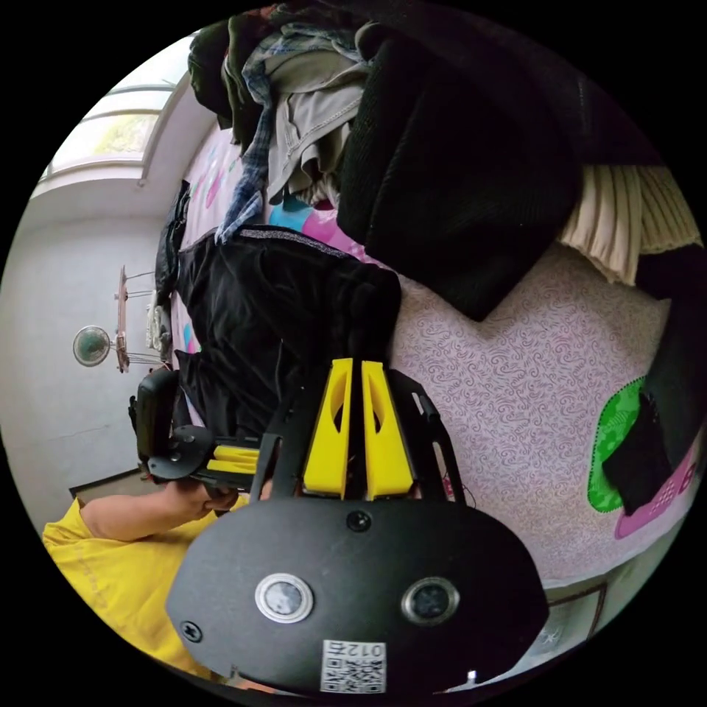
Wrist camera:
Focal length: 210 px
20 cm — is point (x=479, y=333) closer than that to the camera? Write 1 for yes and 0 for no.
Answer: 1
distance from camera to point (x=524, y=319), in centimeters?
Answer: About 11.7 cm.
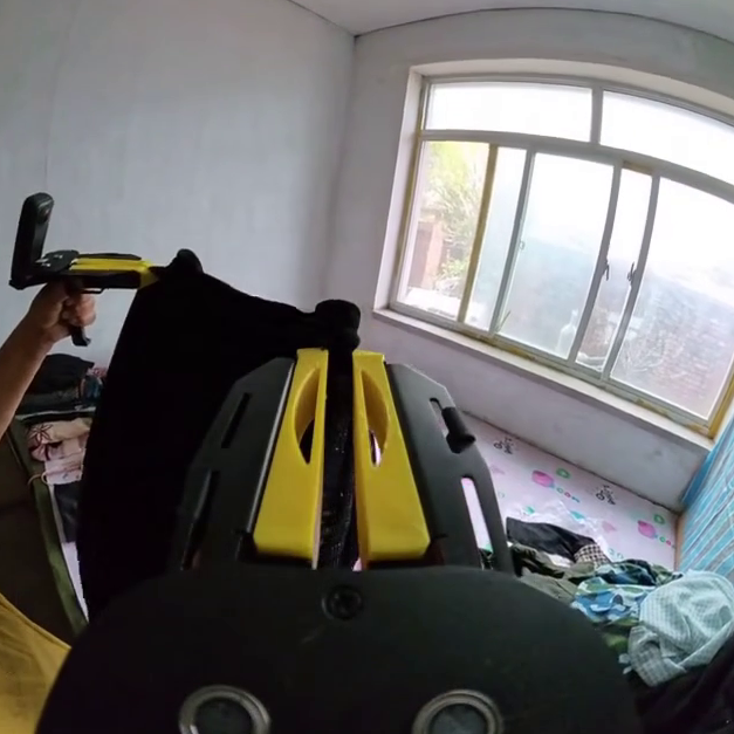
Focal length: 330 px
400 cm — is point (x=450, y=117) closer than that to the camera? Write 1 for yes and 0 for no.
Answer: 1
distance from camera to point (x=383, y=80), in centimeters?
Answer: About 195.7 cm.
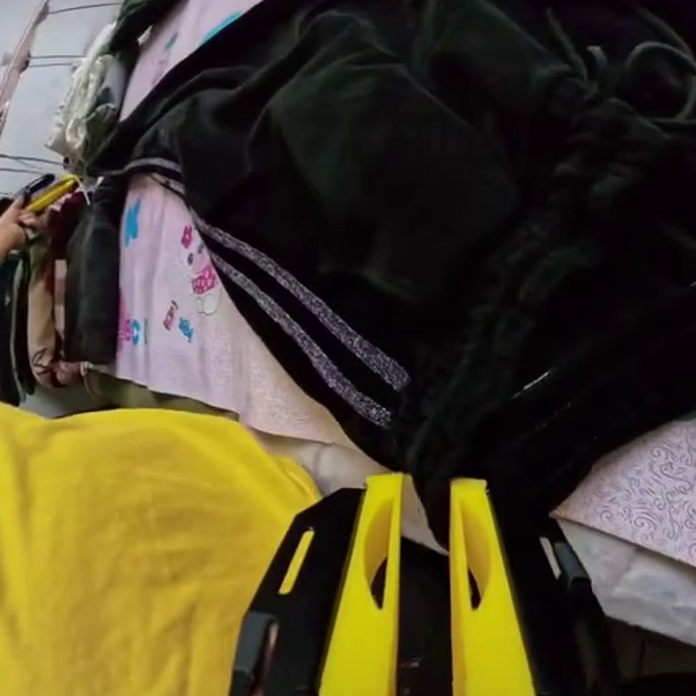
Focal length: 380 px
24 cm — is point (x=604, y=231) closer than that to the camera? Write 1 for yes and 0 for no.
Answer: 1
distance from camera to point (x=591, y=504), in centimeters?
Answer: About 17.8 cm.
